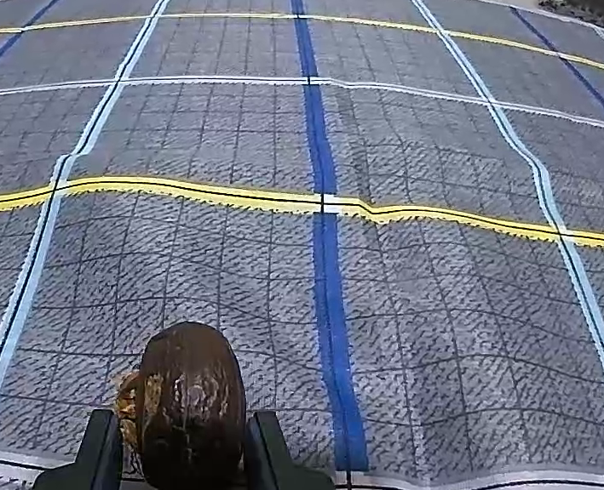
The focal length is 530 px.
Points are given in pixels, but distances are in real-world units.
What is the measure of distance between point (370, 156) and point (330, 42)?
0.430 feet

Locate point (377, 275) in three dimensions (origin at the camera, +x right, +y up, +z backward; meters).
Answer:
(0.025, -0.010, -0.174)

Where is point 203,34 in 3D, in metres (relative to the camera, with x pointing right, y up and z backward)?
(-0.059, 0.139, -0.319)

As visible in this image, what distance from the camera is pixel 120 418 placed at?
107 mm

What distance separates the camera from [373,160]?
22.2 cm

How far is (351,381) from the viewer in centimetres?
14.3

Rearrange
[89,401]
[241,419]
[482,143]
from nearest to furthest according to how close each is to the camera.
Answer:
[241,419]
[89,401]
[482,143]

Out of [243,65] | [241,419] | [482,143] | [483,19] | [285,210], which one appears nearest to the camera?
[241,419]

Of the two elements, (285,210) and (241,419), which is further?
(285,210)

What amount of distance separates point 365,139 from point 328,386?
0.13 meters

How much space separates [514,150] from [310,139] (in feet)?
0.34

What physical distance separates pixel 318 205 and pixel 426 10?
27.9 cm

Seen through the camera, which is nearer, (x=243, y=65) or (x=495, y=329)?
(x=495, y=329)

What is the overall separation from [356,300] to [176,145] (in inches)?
4.28

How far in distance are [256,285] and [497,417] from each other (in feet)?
0.28

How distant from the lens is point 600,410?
0.467 feet

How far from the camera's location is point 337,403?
0.452 feet

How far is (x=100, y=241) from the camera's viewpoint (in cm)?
17.4

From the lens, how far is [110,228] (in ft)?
0.58

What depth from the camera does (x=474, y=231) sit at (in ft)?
0.64

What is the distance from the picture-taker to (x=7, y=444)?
0.385ft

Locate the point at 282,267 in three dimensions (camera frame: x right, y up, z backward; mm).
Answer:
(-6, -7, -172)

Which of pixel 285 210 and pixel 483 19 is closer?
pixel 285 210
